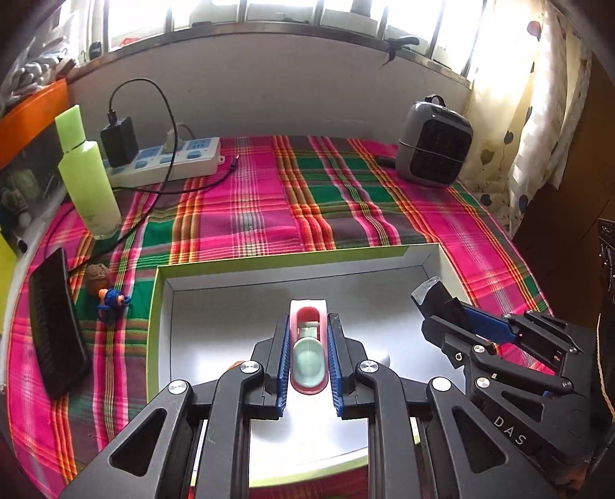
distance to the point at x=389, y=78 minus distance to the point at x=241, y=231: 0.157 metres
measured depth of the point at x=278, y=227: 0.227 metres
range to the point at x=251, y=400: 0.066 metres
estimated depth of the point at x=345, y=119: 0.448 metres
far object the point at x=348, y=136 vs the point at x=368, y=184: the point at x=348, y=136
